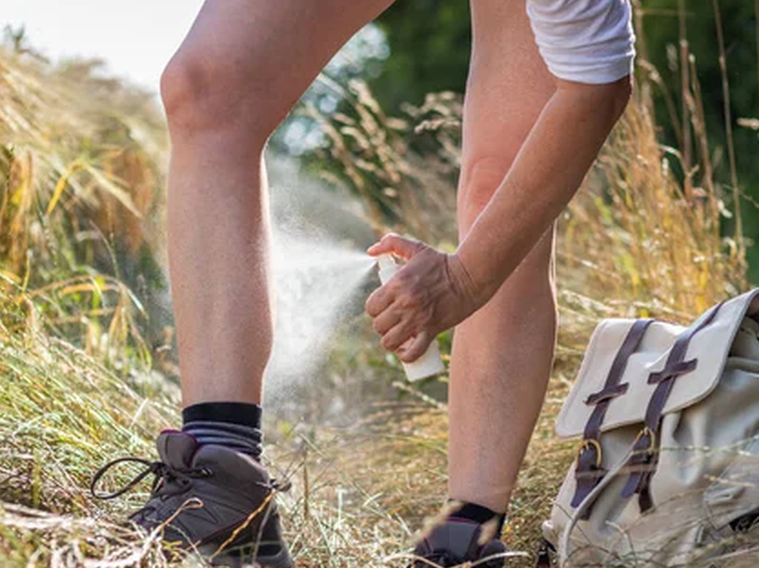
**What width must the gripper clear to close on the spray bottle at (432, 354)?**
4 centimeters

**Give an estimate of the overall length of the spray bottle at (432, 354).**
13 centimeters

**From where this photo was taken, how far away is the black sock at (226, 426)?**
174 centimeters

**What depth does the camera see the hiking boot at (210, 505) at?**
172 centimeters

